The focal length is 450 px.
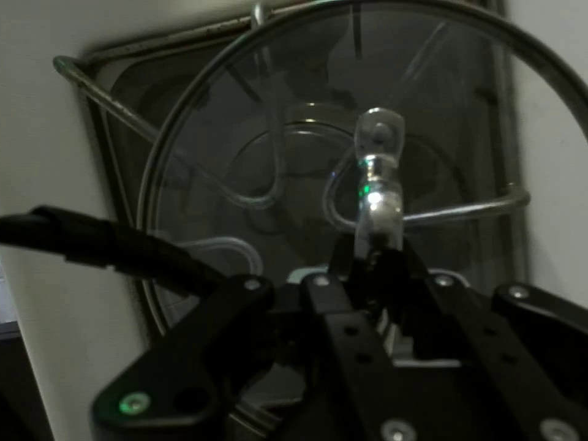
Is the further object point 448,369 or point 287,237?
point 287,237

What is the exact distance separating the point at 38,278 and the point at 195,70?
152 mm

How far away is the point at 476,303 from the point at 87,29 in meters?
0.230

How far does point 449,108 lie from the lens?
225 millimetres

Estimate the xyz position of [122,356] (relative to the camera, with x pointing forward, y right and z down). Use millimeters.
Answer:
(271, -104, 83)

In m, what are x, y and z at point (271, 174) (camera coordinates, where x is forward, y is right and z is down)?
(0.237, -0.012, -0.024)

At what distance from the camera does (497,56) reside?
21.5cm

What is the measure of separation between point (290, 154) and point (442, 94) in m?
0.081

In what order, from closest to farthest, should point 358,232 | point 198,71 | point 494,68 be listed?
point 358,232 < point 494,68 < point 198,71

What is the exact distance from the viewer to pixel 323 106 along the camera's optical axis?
23.0cm

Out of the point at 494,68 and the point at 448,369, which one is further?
the point at 494,68

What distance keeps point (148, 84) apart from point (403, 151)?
143mm

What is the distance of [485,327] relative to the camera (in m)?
0.101

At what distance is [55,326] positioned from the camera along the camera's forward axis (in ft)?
0.877

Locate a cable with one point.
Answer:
(95, 241)

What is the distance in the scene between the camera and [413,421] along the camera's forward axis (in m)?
0.071

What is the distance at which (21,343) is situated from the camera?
48.6 centimetres

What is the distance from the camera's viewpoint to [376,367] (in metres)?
0.085
